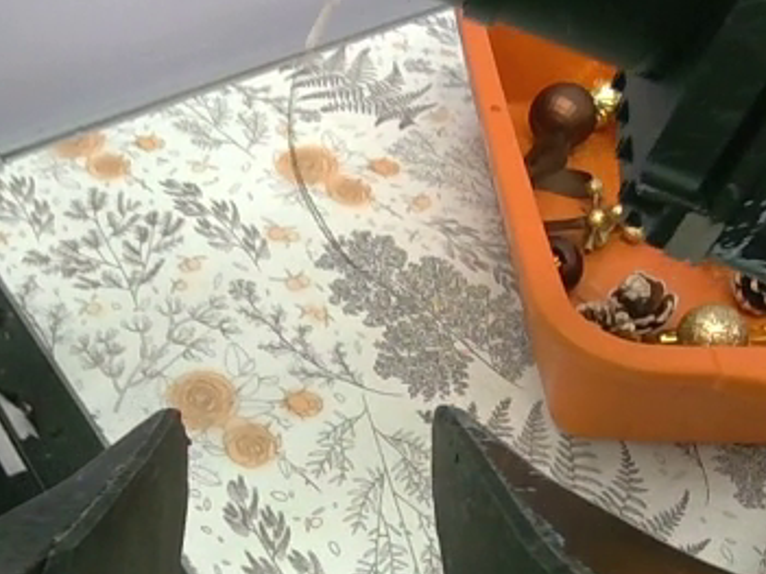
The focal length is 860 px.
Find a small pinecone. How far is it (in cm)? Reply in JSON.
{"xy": [764, 304], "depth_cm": 50.8}
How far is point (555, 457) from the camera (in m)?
0.46
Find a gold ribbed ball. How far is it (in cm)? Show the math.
Location: (710, 326)
Edge pixels: (679, 325), (745, 325)
Apparent span = 745 - 679 = 66 px
True span: about 3.5 cm
Depth = focal length * true span / apparent span = 860 * 3.5 / 66 = 45.6 cm
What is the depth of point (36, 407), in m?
0.47
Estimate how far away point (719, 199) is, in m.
0.15
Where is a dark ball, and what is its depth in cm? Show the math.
Location: (564, 116)
Edge pixels: (529, 116), (599, 116)
Apparent span = 599 - 529 = 70 px
True span: about 4.8 cm
Depth = focal length * true span / apparent span = 860 * 4.8 / 70 = 59.0 cm
